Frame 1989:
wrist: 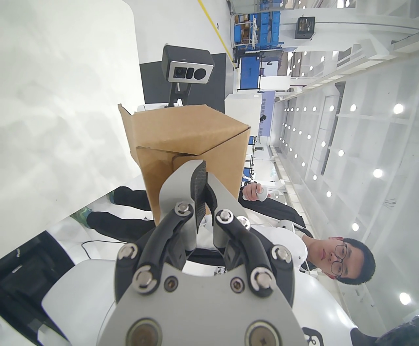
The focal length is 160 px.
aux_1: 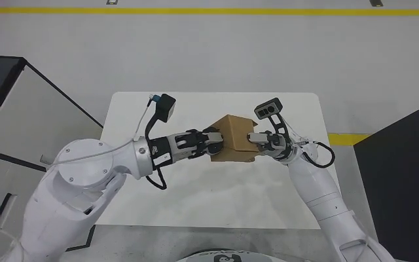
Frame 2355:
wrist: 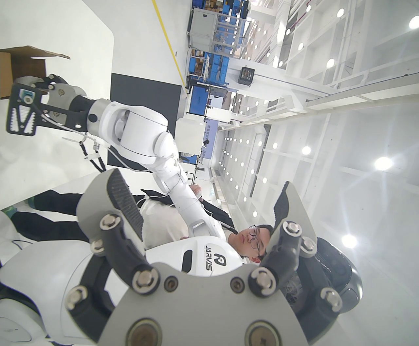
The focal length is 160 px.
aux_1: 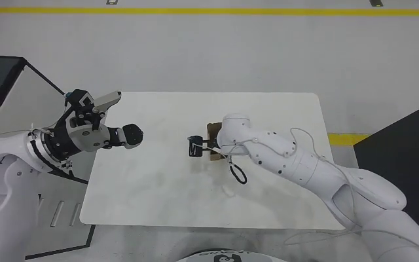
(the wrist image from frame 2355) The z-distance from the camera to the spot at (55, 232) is 0.83 meters.
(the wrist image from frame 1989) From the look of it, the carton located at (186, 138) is 0.12 meters from the camera.
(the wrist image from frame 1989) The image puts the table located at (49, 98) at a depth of 0.32 meters.
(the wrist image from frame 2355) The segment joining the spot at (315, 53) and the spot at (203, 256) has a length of 7.19 meters.
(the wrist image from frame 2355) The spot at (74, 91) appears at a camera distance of 0.26 meters.
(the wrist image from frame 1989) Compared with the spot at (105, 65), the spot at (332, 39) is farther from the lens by 4.09 meters.
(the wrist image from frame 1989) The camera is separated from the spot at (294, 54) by 5.94 meters.
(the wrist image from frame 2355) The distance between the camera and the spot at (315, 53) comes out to 4.85 meters.
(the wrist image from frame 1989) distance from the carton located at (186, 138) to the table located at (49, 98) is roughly 0.42 meters
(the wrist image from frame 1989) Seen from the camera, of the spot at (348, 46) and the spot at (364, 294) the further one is the spot at (348, 46).
